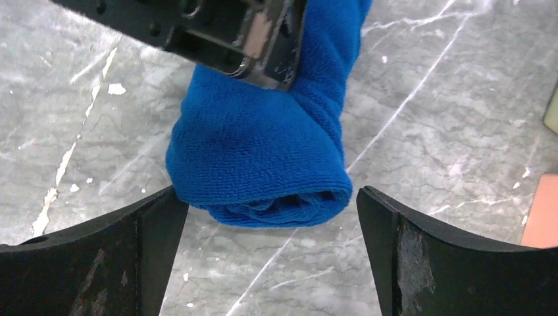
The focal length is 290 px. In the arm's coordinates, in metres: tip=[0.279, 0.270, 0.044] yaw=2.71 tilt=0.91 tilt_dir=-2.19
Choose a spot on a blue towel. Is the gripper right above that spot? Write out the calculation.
Blue towel: pixel (256, 157)
Where the gripper would land: (273, 192)
Error right in the picture ≈ -0.013 m
Error up in the picture ≈ 0.017 m
Picture right, in the arm's axes = (cos(yaw), sin(yaw)) = (cos(2.71), sin(2.71)) = (-0.908, 0.418)
Picture up, in the arm's axes = (-sin(yaw), cos(yaw)) = (-0.418, -0.908)
Move = error right × picture right + error up × picture up = -0.013 × (-0.908, 0.418) + 0.017 × (-0.418, -0.908) = (0.005, -0.021) m
Target = tip + move = (0.279, 0.270) + (0.005, -0.021) = (0.284, 0.249) m
Distance to move = √(0.005² + (-0.021)²) = 0.022 m
Lined up (within 0.02 m)? 0.022 ≥ 0.02, so no
